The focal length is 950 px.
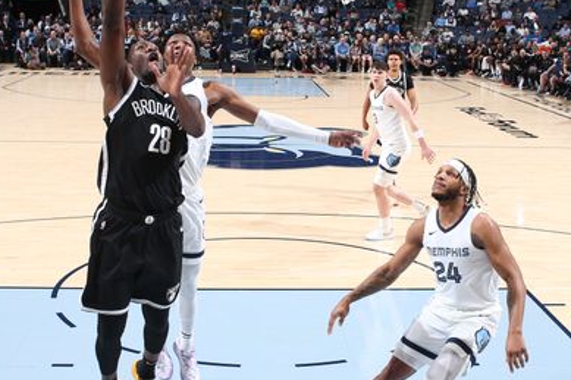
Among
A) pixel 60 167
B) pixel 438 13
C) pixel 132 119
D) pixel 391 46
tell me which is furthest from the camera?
pixel 438 13

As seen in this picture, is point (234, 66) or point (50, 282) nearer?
point (50, 282)

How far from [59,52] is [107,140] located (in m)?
28.0

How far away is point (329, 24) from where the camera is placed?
3457 cm

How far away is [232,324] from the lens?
23.6ft

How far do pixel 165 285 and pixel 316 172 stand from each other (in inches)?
358

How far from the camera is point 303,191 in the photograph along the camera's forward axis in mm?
12288

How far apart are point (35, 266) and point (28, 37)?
2435 cm

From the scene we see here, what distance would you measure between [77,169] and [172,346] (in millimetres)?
7617

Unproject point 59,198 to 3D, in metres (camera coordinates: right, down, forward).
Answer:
(-2.77, 0.11, 11.63)

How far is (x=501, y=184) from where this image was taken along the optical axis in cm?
1304

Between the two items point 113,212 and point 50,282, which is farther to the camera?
point 50,282

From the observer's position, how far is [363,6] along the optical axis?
37091 mm

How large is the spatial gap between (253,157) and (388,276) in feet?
32.1

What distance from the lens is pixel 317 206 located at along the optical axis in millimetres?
11437

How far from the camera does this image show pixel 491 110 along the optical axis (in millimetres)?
21883

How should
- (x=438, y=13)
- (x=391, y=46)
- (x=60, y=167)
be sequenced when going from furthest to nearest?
(x=438, y=13), (x=391, y=46), (x=60, y=167)

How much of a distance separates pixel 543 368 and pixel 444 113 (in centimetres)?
1497

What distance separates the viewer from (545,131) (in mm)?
18571

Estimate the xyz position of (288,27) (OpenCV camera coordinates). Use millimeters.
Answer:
(103, -5761, 33482)

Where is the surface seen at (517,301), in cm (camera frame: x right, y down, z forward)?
(112, 54, 457)

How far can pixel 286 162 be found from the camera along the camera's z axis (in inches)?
567
